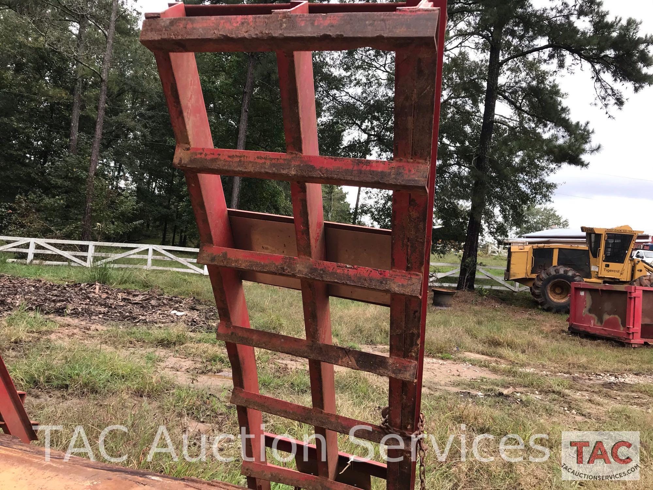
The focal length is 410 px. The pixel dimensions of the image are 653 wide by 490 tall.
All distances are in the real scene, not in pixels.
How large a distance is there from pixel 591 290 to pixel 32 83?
26.3 m

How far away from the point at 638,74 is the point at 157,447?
1808 cm

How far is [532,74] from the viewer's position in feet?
53.8

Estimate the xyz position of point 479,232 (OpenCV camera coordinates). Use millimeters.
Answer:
(6332, -533, 17141)

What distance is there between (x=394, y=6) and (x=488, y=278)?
720 inches

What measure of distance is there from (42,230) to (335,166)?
758 inches

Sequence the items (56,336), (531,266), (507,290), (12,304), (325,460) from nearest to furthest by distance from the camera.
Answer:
1. (325,460)
2. (56,336)
3. (12,304)
4. (531,266)
5. (507,290)

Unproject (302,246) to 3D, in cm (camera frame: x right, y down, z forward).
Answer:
(-9, 0, 147)

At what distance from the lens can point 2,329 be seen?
5.11 metres

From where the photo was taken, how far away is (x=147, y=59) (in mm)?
24891

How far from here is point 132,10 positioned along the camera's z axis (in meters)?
21.0

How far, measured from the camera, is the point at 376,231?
159 cm

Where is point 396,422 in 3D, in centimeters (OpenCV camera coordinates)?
(28, 72, 167)

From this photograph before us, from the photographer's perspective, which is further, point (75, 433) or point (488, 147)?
point (488, 147)

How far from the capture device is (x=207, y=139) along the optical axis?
1.58 metres

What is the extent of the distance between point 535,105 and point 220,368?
53.2 ft

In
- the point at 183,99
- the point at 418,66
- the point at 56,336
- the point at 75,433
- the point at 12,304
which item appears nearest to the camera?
the point at 418,66

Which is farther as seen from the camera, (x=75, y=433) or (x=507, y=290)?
(x=507, y=290)

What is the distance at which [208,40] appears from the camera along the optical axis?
3.97 feet

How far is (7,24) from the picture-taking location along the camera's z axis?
20266 mm

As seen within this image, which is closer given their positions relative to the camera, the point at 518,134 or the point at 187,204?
the point at 518,134

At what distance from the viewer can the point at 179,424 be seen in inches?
132

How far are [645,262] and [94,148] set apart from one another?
67.5 feet
